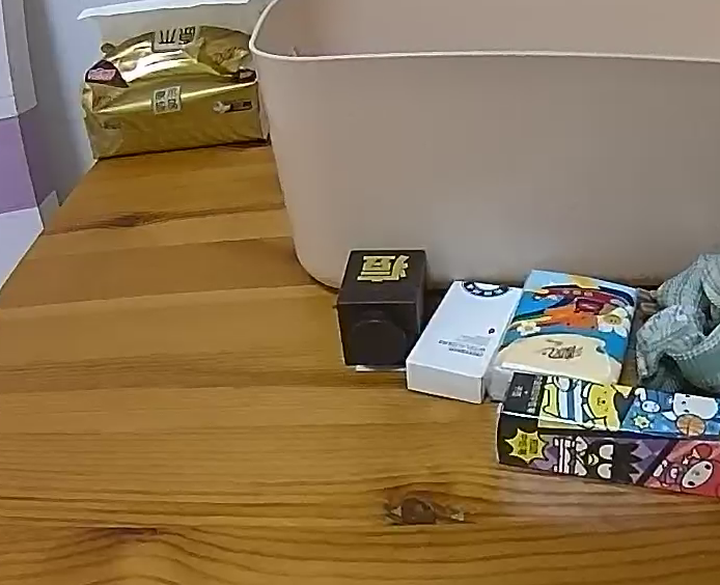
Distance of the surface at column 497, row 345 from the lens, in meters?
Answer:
0.298m
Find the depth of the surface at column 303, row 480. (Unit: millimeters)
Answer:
271mm
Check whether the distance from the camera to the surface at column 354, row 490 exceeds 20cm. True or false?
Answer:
true
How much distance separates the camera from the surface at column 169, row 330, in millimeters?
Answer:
357mm
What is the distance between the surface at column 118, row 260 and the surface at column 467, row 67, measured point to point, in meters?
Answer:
0.233m
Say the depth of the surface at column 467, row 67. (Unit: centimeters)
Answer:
27.4cm
